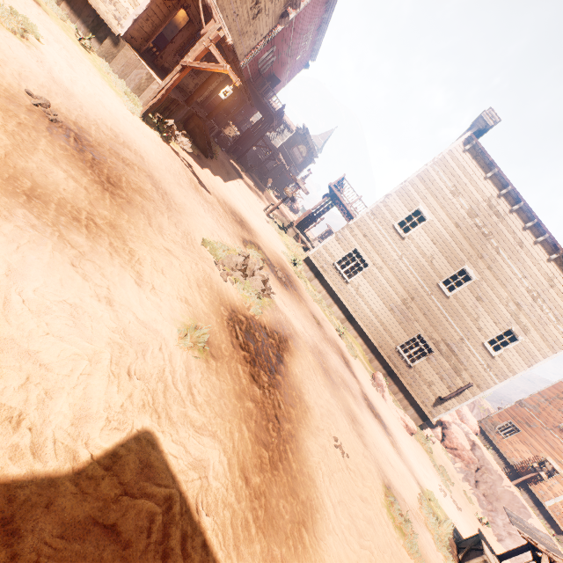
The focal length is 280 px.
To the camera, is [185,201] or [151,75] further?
[151,75]

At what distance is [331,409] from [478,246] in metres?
13.2

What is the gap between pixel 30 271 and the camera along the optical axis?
2619 millimetres

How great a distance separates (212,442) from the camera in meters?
3.15

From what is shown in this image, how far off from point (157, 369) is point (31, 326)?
121 centimetres

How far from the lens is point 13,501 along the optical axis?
1.65 meters

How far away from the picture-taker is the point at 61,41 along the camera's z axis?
7230 mm

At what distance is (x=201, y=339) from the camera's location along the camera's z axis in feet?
12.3

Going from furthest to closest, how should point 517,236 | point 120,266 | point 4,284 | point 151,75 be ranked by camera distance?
point 517,236
point 151,75
point 120,266
point 4,284

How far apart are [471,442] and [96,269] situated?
2664cm

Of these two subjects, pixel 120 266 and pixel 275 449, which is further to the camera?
pixel 275 449

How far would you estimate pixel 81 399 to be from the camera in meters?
2.30

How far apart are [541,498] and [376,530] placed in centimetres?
2510

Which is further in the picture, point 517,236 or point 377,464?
point 517,236

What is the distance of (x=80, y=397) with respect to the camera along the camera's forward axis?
230 centimetres

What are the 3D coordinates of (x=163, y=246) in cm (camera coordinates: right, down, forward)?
(-210, -62, 500)

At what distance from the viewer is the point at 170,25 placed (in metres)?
16.8

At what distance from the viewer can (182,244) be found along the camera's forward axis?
574cm

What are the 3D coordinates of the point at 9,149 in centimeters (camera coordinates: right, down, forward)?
(-328, -158, 339)

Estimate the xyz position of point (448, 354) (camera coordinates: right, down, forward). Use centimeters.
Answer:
(927, 404, 1566)

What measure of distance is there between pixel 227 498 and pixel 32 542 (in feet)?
5.53

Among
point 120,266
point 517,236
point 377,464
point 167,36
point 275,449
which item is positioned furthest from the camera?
point 167,36

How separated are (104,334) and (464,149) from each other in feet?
58.2
